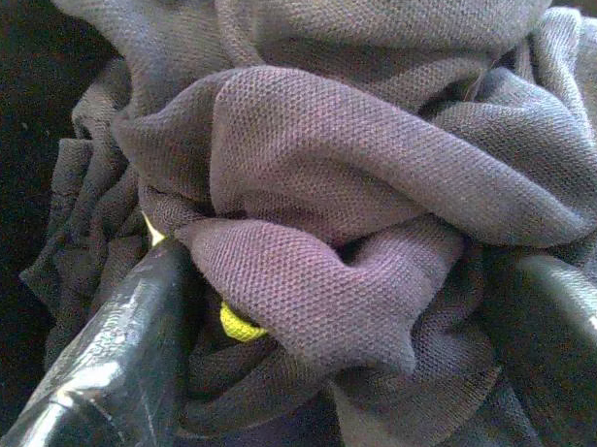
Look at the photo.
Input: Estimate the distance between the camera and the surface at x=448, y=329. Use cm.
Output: The surface at x=448, y=329 sits about 8.4 centimetres away.
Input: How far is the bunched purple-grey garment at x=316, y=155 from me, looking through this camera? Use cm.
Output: The depth is 6.5 centimetres.
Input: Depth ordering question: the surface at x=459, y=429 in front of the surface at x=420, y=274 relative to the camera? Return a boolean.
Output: false
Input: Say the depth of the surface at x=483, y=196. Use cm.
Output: Looks like 6.6 centimetres.
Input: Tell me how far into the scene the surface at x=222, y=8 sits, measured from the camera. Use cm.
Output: The depth is 8.0 centimetres.
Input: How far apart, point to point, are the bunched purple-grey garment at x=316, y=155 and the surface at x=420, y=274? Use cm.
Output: Roughly 2.8 centimetres.
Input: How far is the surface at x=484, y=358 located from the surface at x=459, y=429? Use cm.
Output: About 2.3 centimetres apart.
